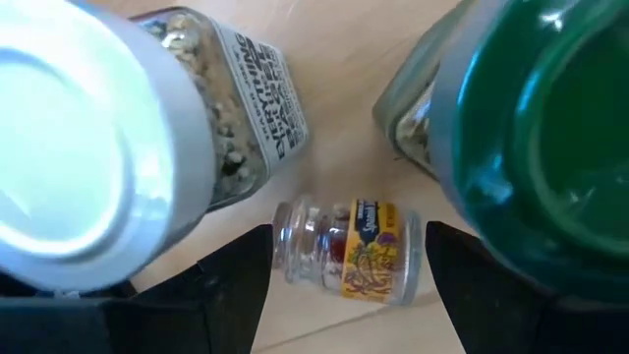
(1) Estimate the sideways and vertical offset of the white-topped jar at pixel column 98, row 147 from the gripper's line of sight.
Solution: Left 3.8 centimeters, then up 4.5 centimeters.
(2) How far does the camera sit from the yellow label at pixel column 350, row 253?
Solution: 10.8 centimeters.
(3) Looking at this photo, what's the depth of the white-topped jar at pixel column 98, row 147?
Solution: 4.1 centimeters.
